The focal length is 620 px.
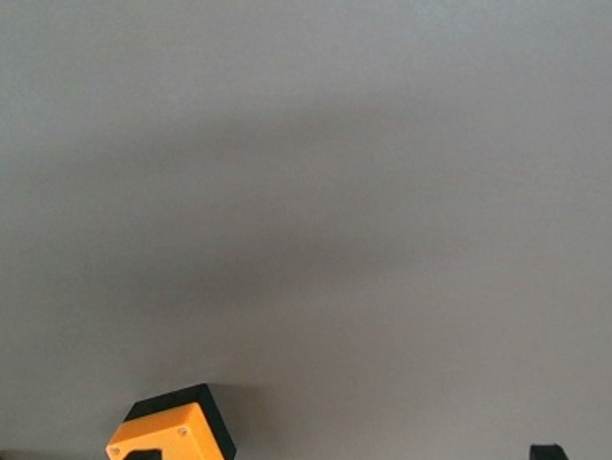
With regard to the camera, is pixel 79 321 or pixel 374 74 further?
pixel 79 321

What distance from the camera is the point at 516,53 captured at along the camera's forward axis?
17.85 inches

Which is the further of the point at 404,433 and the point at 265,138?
the point at 404,433

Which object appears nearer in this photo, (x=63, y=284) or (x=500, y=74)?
(x=500, y=74)

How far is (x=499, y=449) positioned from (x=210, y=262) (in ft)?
1.027

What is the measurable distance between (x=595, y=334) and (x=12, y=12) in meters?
0.531

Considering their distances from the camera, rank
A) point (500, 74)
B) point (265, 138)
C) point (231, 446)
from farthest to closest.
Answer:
point (231, 446)
point (265, 138)
point (500, 74)

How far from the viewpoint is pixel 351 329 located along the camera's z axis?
0.535m

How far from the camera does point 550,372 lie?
528 mm

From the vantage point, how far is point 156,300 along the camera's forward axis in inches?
21.41

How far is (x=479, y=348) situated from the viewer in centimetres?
52.8

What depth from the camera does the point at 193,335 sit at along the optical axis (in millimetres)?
550

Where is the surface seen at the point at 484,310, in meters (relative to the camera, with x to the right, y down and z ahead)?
(0.153, 0.069, 0.517)

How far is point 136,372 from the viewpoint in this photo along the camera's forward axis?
56.6 centimetres

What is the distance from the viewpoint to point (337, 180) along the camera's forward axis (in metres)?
0.497

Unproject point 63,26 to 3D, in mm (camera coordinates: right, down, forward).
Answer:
(-178, -151, 484)

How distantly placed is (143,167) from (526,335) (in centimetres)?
34.8

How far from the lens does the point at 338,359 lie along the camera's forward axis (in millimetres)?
544

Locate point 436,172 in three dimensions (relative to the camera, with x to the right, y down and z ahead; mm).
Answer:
(105, -46, 487)

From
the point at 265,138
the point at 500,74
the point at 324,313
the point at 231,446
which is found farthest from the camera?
the point at 231,446

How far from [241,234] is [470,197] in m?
0.189

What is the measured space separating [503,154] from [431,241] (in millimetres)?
91

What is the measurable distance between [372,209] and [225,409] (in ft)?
0.749
